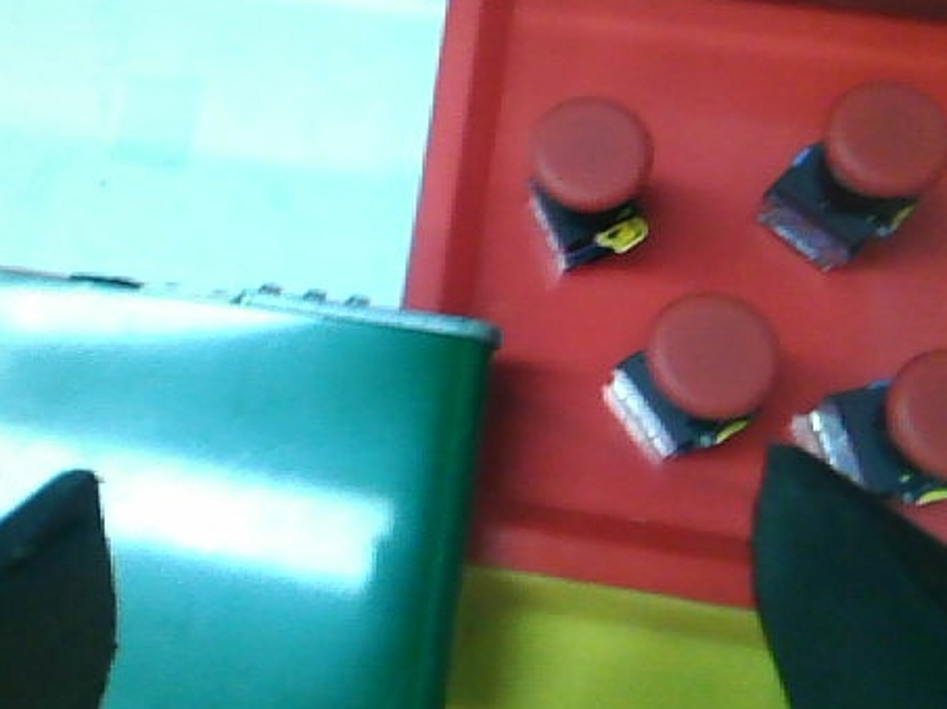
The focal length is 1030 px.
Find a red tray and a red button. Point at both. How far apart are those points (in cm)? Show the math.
Red tray: pixel (728, 38), depth: about 41.5 cm
Red button: pixel (709, 348), depth: about 30.0 cm
Offset in the image plane: about 12.1 cm
Depth offset = 41.5 - 30.0 = 11.5 cm
Distance = sqrt(offset in the image plane^2 + depth offset^2) = sqrt(12.1^2 + 11.5^2) = 16.7 cm
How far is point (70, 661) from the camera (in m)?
0.100
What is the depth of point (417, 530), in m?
0.296
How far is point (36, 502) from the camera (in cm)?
10.3
